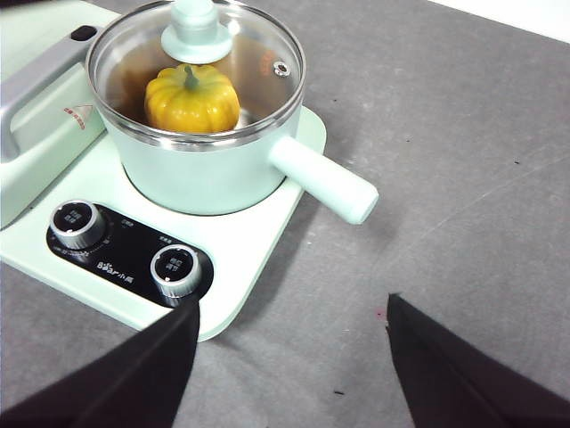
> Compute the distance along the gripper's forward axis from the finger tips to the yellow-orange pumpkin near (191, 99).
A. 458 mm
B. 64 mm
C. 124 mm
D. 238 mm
D. 238 mm
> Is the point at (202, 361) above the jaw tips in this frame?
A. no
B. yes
A. no
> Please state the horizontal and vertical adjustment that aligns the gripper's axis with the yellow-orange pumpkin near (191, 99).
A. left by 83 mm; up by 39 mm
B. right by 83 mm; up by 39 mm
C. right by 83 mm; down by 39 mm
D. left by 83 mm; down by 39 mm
A. left by 83 mm; up by 39 mm
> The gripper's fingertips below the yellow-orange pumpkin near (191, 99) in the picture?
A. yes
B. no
A. yes
